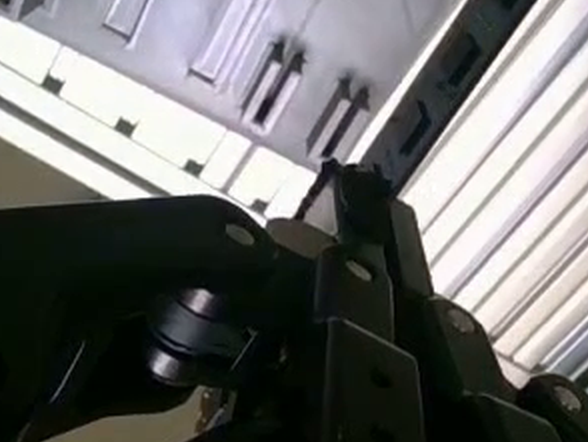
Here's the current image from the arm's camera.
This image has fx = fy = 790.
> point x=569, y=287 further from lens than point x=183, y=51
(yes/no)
yes
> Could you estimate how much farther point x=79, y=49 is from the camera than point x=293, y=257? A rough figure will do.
approx. 26 centimetres
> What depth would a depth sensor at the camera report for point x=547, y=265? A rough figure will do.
approx. 43 centimetres
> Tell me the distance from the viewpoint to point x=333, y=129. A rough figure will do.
approx. 37 centimetres
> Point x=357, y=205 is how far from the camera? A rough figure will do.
approx. 15 centimetres
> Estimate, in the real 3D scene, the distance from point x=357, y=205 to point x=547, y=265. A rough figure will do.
approx. 31 centimetres
